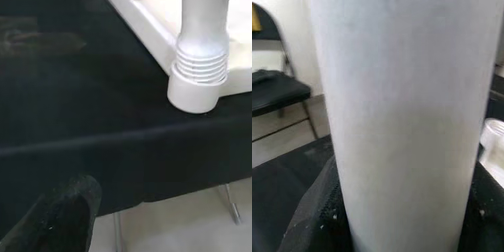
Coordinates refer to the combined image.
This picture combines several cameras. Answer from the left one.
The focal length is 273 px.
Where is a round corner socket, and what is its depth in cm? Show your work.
Position in the image: (193, 97)
Endpoints: (169, 85), (219, 97)
Span in the image = √((219 - 169)² + (97 - 85)²) = 51 px
Physical span ≈ 4.9 cm
Distance from the camera = focal length × physical span / span in the image = 273 × 4.9 / 51 = 26.2 cm
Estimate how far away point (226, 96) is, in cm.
28.2
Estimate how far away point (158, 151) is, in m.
0.248
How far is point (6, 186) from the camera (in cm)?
21.5
